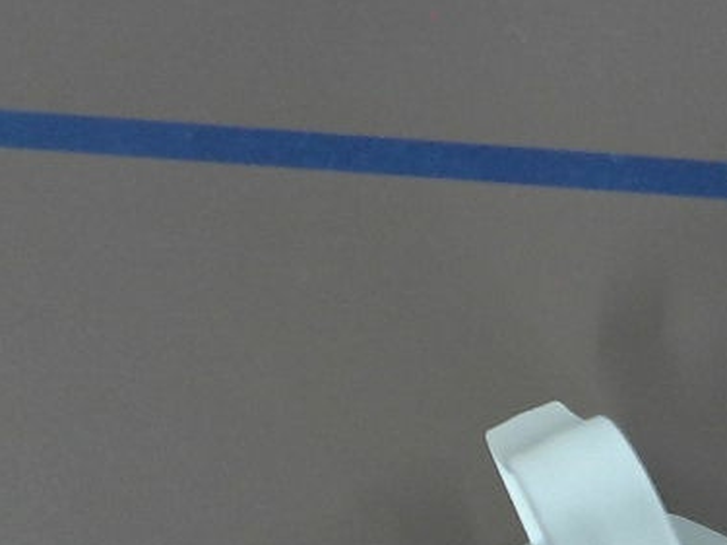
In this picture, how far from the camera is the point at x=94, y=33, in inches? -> 9.6 inches
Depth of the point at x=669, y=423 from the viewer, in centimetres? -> 23.3 centimetres
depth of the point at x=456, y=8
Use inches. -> 9.3 inches
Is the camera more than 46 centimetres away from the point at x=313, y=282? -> no
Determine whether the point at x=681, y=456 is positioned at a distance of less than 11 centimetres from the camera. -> no
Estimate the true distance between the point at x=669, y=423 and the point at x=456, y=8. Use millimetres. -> 122 millimetres
